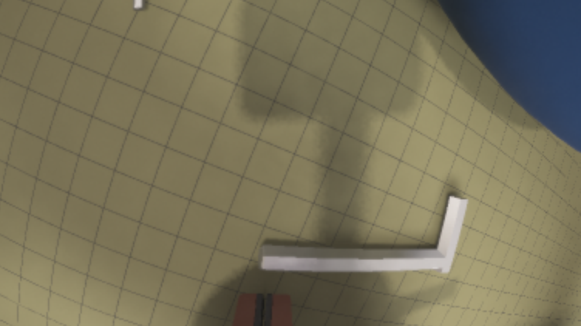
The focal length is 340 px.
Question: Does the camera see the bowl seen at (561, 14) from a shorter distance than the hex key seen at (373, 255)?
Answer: Yes.

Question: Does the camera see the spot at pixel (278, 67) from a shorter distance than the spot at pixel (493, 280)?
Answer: Yes.

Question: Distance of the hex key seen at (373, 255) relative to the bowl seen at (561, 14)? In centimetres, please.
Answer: ~8.4 cm.

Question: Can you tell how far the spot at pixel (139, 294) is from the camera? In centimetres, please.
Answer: ~8.8 cm.

